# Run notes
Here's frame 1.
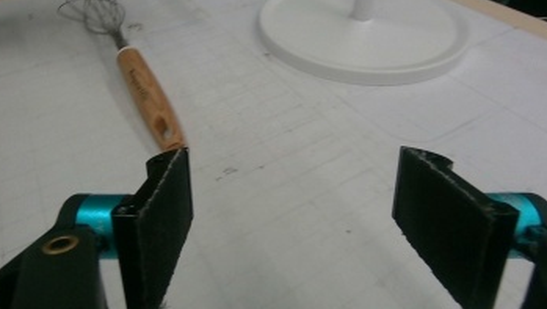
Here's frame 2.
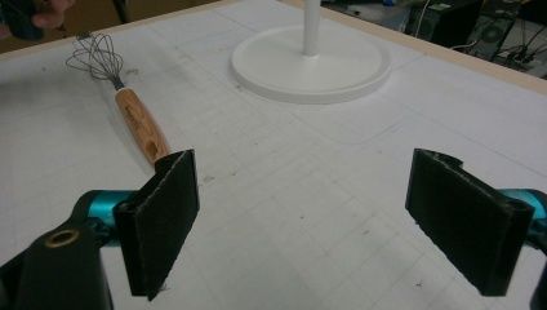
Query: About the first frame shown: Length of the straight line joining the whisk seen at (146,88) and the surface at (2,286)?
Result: 8.2 inches
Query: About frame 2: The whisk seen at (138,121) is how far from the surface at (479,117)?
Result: 12.8 inches
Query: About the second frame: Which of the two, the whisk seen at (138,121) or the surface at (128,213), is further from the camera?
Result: the whisk seen at (138,121)
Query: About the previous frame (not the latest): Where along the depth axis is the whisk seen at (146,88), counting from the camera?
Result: 9.8 inches
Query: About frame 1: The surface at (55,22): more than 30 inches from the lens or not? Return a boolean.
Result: false
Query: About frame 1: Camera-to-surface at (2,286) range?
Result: 2.4 inches
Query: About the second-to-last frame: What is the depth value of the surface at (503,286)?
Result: 6.7 inches
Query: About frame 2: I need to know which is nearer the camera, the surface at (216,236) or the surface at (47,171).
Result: the surface at (216,236)
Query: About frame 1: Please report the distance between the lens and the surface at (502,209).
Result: 2.8 inches
